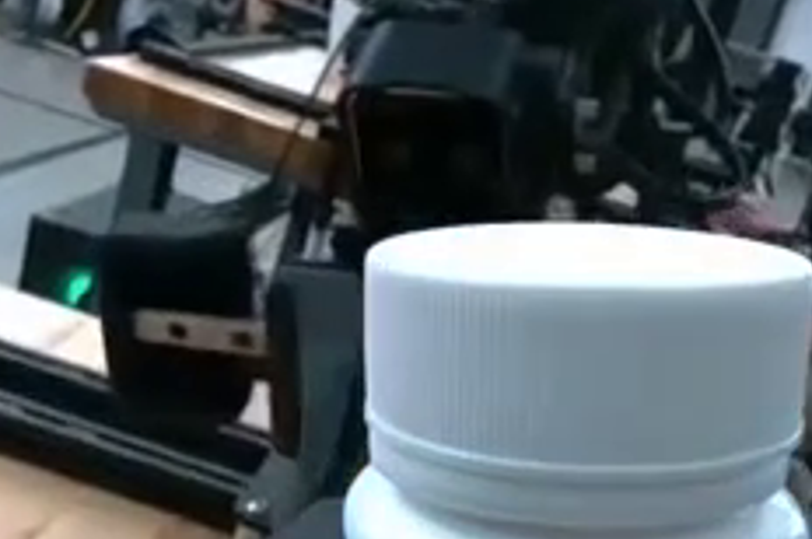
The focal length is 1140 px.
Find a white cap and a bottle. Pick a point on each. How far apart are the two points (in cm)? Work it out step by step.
White cap: at (589, 348), depth ≈ 7.9 cm
Bottle: at (575, 523), depth ≈ 8.2 cm
Difference across the image ≈ 1.3 cm
Depth difference = 8.2 - 7.9 = 0.3 cm
Straight-line distance = √(difference across the image² + depth difference²) = √(1.3² + 0.3²) = 1.3 cm
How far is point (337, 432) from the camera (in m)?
0.263
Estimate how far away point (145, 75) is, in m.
1.502
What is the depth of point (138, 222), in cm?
32.3
